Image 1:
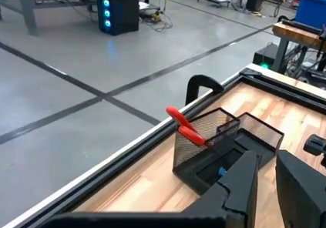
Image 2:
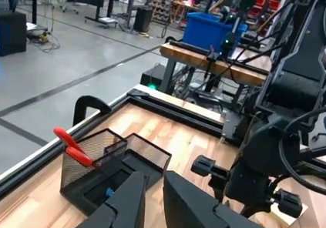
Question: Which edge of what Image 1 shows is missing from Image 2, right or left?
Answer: left

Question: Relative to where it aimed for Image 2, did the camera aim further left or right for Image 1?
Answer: left

